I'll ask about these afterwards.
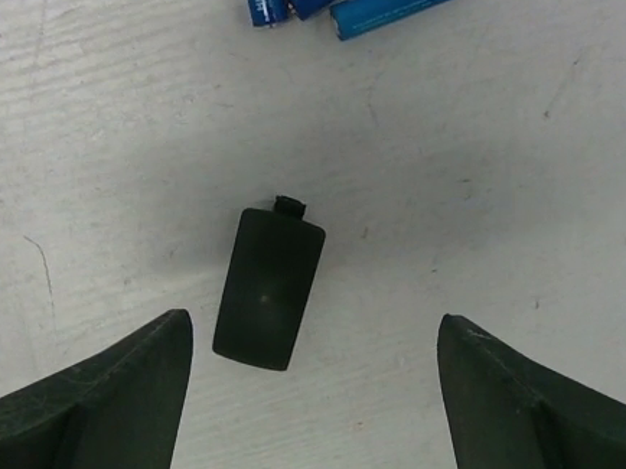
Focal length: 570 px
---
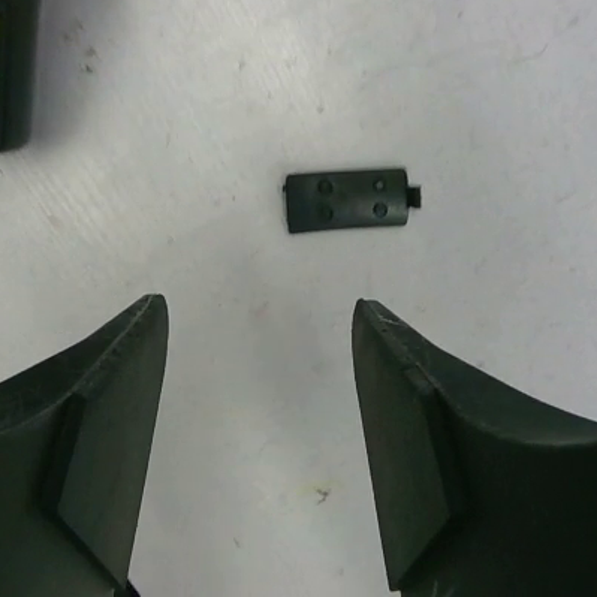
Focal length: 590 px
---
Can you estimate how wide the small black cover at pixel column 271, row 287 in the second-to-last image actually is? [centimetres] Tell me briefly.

2.6 cm wide.

